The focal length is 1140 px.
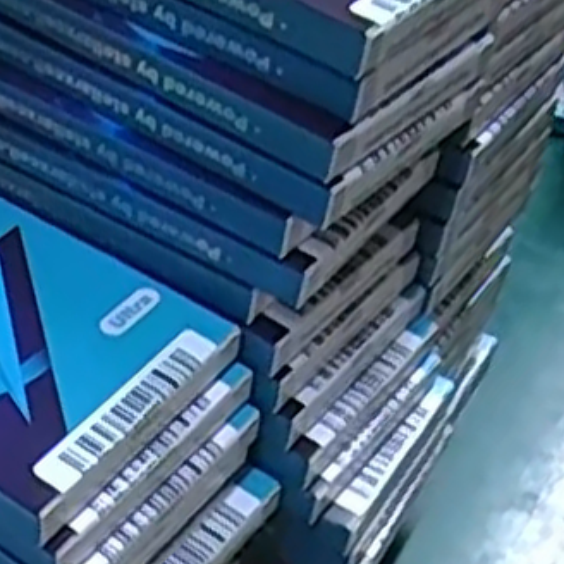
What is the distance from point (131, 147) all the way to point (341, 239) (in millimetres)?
59

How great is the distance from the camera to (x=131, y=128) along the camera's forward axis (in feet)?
0.963

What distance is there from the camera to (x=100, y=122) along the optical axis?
298mm

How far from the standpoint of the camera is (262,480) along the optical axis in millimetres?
323

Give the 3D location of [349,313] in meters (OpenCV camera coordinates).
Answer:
(0.019, 0.009, 0.330)

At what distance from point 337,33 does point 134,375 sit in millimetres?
93

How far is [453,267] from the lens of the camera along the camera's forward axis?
365mm

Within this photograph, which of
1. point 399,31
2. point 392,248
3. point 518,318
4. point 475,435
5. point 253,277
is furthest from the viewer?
point 518,318

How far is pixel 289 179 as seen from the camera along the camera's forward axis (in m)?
0.272

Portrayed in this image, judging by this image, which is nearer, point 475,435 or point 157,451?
point 157,451

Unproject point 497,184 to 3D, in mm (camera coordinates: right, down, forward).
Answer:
(69, -31, 371)

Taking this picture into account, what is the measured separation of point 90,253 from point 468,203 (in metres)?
0.118

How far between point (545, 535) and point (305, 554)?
11.5 centimetres

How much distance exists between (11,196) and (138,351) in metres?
0.072

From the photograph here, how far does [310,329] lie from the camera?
1.024 ft

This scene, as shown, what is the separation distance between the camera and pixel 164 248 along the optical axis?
30.3 centimetres

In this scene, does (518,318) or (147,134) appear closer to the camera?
(147,134)

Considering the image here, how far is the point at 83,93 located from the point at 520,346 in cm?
25.9

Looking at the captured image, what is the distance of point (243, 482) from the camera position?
0.324 meters

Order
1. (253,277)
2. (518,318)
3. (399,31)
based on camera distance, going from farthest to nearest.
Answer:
(518,318)
(253,277)
(399,31)

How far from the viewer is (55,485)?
0.822ft

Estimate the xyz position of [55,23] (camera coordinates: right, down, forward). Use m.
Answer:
(-0.060, -0.068, 0.298)

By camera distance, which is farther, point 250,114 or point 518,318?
point 518,318
